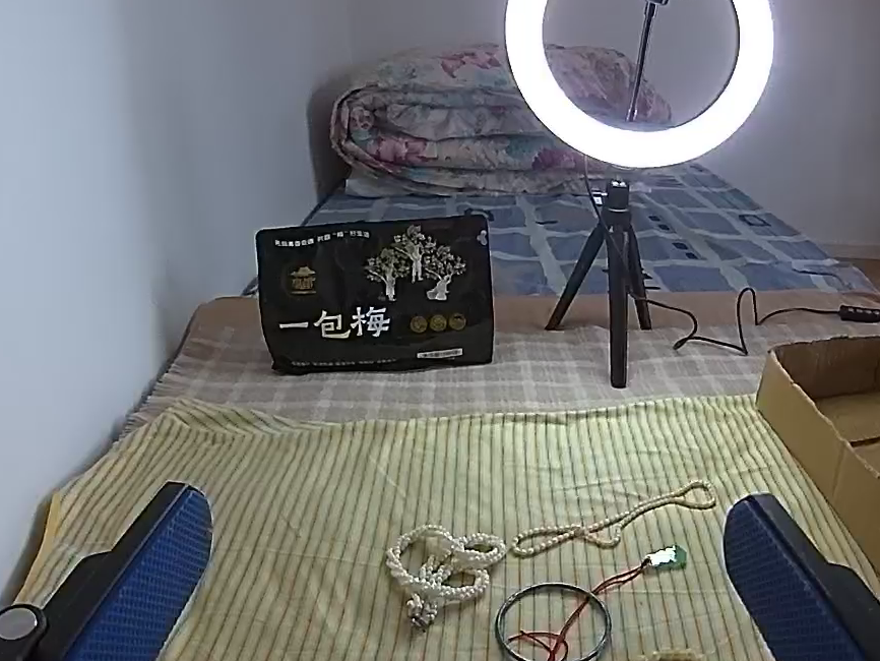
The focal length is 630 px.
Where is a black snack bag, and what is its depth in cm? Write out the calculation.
Pixel: (375, 296)
Endpoints: (259, 305), (493, 287)
Size in pixels = sqrt((493 - 259)^2 + (305 - 287)^2) = 235 px
Actual size ≈ 23.6 cm
Depth = focal length * actual size / size in pixels = 630 * 23.6 / 235 = 63.3 cm
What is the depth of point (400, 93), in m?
1.236
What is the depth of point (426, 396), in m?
0.588
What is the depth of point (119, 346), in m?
0.548
